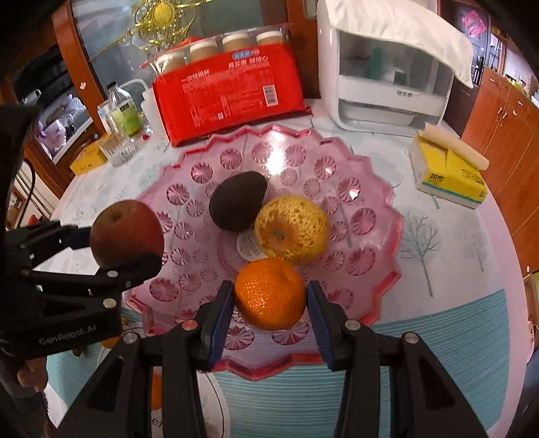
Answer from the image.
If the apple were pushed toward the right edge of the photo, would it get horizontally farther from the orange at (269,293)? no
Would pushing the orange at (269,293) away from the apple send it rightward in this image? yes
